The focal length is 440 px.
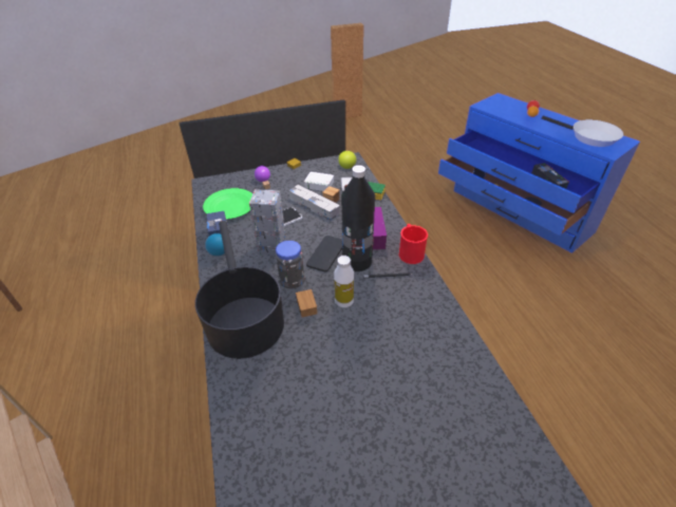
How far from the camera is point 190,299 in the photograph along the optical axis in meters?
2.35

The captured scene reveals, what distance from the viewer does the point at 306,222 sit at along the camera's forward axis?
1.42 meters

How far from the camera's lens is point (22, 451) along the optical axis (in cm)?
154.1

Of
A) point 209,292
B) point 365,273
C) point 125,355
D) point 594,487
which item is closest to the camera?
point 209,292

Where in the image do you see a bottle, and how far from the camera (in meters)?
[343, 283], 1.087 meters

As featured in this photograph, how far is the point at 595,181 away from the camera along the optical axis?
2.37 metres

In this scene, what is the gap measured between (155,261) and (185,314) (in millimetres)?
495

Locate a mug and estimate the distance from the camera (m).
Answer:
(410, 248), 1.229 m

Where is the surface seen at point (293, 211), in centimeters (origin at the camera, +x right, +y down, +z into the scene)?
(-14.9, -13.9, 145.0)

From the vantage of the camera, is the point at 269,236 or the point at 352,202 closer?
the point at 352,202

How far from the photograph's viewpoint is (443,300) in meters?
1.16

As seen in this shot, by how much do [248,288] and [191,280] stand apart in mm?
1432

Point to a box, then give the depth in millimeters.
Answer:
[267, 221], 1215 millimeters

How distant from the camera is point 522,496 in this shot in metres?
0.80

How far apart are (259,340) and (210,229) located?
0.45 meters

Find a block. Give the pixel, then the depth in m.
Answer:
(306, 303), 1.122 m

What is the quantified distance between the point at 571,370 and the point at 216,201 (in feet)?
5.63

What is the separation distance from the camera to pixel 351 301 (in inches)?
45.03

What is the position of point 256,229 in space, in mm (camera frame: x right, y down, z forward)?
(-233, -68, 1240)

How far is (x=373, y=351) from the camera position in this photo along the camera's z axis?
41.12 inches

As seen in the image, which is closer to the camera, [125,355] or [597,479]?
[597,479]
